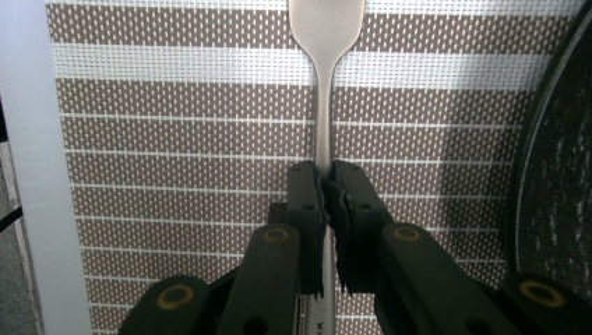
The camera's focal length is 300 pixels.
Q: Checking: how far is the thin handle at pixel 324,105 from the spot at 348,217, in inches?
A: 1.6 in.
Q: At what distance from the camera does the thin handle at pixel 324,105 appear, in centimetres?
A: 10.1 cm.
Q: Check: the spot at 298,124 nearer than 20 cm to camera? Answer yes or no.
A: Yes.
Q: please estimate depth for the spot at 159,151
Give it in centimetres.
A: 10.8 cm.
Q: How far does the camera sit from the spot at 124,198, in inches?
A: 4.5 in.
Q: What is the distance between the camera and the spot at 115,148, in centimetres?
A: 10.8 cm.
